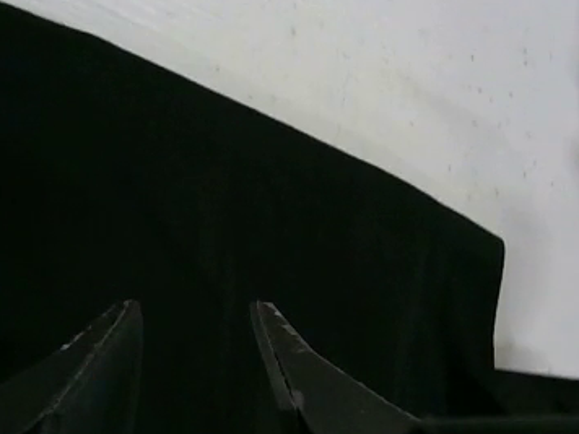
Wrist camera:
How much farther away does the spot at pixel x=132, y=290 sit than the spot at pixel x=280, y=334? Looks like 9.1 centimetres.
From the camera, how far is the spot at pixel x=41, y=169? The depth is 18.7 centimetres.
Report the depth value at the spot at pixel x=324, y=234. It's 28.0 centimetres away.
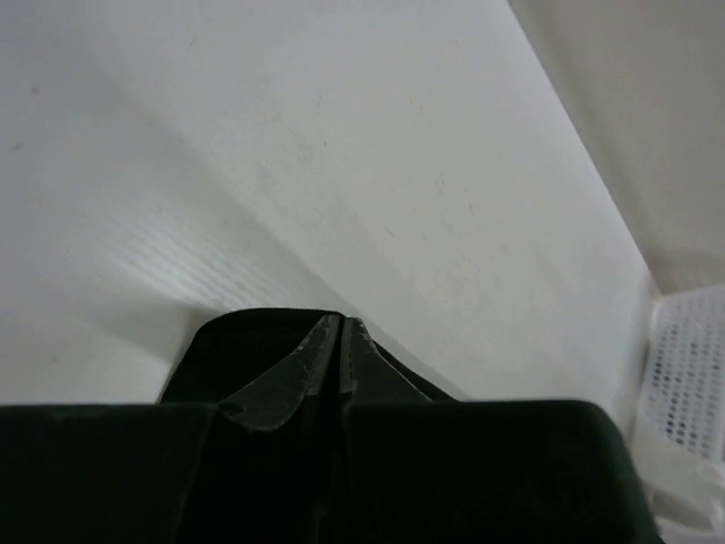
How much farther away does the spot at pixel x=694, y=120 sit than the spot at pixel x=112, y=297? Looks like 27.0 centimetres.
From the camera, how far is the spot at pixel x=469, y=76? The depth is 36.9 centimetres.
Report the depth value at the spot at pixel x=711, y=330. It's 60.1 centimetres away.
